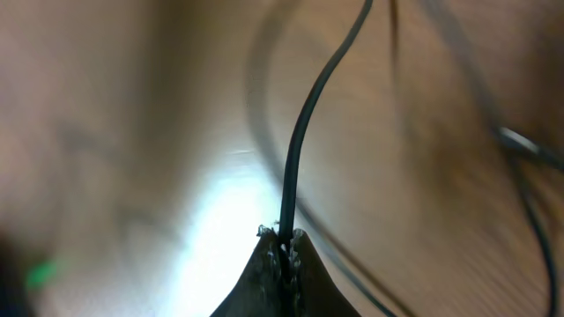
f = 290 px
How far does the camera sit from the spot at pixel (237, 226)?
Answer:
Looks like 22.7 centimeters.
Which is farther out, the spot at pixel (402, 84) or the spot at pixel (62, 84)?
Answer:
The spot at pixel (62, 84), it's more distant.
Compute the depth of the spot at pixel (304, 210) in camera coordinates.
Answer:
That's 21.3 centimeters.
Depth of the spot at pixel (69, 112) from the viewer?
Answer:
Close to 26.4 centimeters.
What depth does the camera see the spot at pixel (25, 197) at?
Answer:
Estimated at 28.2 centimeters.
The spot at pixel (133, 92): more than 60 centimeters from the lens or not? Reply YES or NO.
Answer:
NO
What is the true 3D distance from the spot at pixel (133, 92) to the spot at pixel (402, 84)?
Answer:
Approximately 21.7 centimeters.
How far is the spot at pixel (304, 210) away from the spot at pixel (69, 112)?
Answer:
Around 23.5 centimeters.
